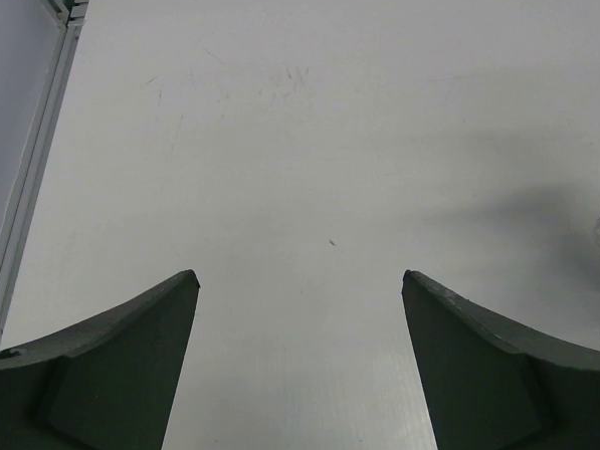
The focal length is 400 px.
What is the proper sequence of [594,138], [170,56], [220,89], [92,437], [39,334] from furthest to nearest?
1. [170,56]
2. [220,89]
3. [594,138]
4. [39,334]
5. [92,437]

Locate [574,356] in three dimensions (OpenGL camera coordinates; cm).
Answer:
(4.9, -2.3, -6.9)

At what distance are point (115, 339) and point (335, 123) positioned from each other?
1.118 ft

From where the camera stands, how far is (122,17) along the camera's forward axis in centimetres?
49.4

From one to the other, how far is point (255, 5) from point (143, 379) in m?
0.486

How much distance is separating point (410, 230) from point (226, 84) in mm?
251

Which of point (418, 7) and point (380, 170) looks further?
point (418, 7)

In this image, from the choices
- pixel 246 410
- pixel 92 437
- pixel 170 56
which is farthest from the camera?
pixel 170 56

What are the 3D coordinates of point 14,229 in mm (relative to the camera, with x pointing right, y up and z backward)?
(-315, -5, -432)

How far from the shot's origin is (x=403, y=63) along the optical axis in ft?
1.367

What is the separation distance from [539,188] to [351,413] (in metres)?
0.249

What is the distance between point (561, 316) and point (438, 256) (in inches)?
3.94

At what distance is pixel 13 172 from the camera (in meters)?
0.468

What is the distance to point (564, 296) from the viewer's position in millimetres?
302

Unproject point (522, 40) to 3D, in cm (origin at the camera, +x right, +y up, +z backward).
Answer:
(23.5, 19.5, -41.6)

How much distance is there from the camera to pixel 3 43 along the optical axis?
47.8 centimetres

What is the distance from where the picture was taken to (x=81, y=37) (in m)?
0.487

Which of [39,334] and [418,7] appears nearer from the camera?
[39,334]

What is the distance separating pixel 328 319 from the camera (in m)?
0.314

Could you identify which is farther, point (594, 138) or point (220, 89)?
point (220, 89)

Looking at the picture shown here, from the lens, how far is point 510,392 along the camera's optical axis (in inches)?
2.83

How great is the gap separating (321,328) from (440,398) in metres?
0.206

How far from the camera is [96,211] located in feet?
1.241
